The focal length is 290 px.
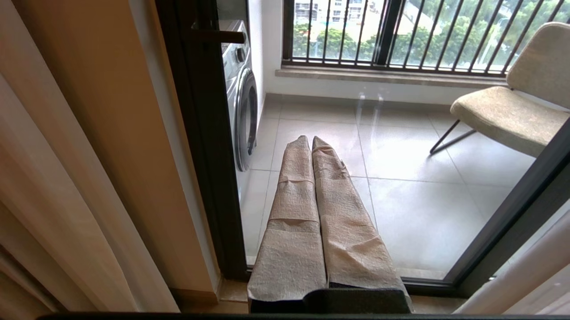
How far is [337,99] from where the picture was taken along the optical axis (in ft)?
7.150

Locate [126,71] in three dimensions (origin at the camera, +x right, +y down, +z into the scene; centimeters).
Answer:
(-30.0, -18.7, 54.2)

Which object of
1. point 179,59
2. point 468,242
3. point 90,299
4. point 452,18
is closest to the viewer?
point 179,59

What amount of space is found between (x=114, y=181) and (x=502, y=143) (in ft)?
5.667

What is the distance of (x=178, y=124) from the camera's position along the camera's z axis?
2.238ft

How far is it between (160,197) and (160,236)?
181 millimetres

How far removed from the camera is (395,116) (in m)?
2.072

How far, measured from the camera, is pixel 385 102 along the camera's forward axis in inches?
85.13

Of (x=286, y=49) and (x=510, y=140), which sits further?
(x=286, y=49)

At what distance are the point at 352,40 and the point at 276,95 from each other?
661 mm

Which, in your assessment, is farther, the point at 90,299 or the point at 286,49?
the point at 286,49

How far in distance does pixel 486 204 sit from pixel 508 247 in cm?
72.1

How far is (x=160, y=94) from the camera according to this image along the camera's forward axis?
58.8 centimetres

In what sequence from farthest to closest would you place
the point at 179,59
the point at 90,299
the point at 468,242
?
the point at 468,242 > the point at 90,299 > the point at 179,59

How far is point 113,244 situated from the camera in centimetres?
73.8

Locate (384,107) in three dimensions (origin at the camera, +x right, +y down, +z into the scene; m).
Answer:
(0.739, -0.468, 2.140)

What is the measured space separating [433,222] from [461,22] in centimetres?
134.7

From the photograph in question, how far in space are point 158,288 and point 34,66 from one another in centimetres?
72.1

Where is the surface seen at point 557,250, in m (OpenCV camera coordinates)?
(0.609, 0.178, 0.648)

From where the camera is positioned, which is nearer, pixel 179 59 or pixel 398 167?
pixel 179 59

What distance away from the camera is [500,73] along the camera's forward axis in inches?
79.22

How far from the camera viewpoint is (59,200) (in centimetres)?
59.3

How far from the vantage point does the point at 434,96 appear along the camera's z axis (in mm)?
2096
